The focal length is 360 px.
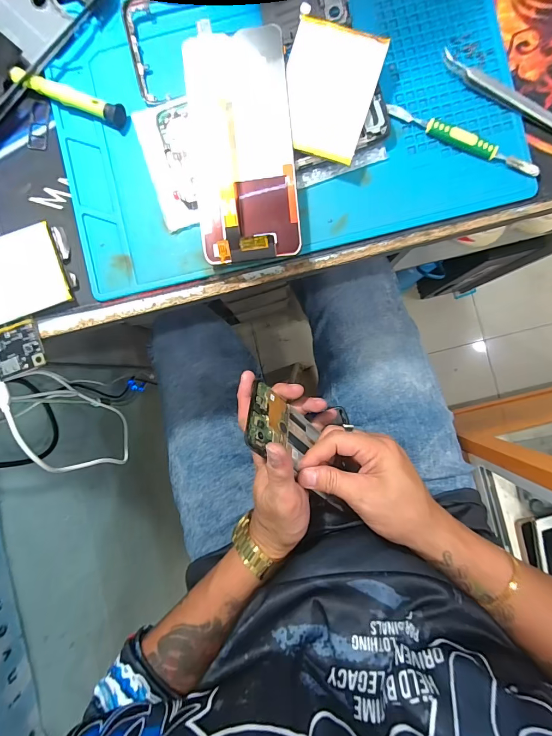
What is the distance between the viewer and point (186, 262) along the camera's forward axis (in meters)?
0.274

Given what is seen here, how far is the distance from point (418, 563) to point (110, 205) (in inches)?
15.06

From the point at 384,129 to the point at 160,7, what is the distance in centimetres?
19.6

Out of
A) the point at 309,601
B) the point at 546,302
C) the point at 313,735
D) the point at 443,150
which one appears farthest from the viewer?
the point at 546,302

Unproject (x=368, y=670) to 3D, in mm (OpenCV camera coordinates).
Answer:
(67, 218, 258)

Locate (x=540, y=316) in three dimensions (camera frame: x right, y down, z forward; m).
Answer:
(0.741, -0.144, 1.003)

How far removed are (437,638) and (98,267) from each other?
38.4 cm

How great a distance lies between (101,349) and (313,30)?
1.717ft

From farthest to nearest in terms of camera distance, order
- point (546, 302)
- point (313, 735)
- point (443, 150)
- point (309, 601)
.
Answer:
point (546, 302) → point (309, 601) → point (443, 150) → point (313, 735)

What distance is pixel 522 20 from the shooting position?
26.4 cm

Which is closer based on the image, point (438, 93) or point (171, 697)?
point (438, 93)

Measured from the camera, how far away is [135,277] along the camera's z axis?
276mm

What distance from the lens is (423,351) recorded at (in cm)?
42.9

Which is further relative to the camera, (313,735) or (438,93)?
(438,93)

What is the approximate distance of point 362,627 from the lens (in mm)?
275

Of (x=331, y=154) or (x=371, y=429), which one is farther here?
(x=371, y=429)

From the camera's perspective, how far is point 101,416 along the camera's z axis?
2.055ft

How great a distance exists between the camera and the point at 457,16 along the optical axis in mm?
265

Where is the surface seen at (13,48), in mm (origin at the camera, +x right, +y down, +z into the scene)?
(-200, -244, 273)

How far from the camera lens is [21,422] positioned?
462mm

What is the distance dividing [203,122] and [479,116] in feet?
0.665

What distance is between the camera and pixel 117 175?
275mm

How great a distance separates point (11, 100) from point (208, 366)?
12.37 inches
